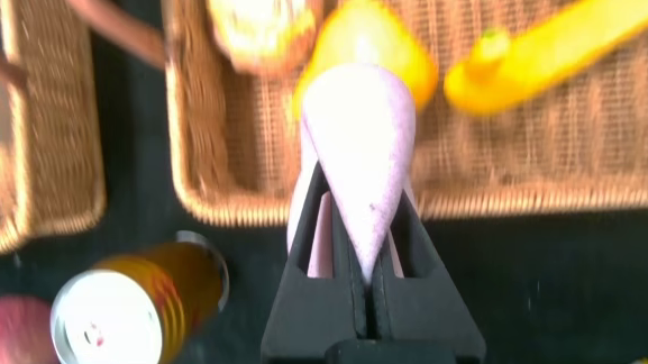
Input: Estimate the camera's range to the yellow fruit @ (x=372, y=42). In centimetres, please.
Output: 18.5 centimetres
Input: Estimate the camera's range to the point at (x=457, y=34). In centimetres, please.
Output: 24.2 centimetres
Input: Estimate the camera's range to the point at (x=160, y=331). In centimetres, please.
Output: 18.3 centimetres
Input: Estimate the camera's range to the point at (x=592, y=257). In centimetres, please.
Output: 24.6 centimetres
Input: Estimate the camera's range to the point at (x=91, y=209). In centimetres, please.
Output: 26.7 centimetres
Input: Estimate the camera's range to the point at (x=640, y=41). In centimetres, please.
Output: 23.1 centimetres
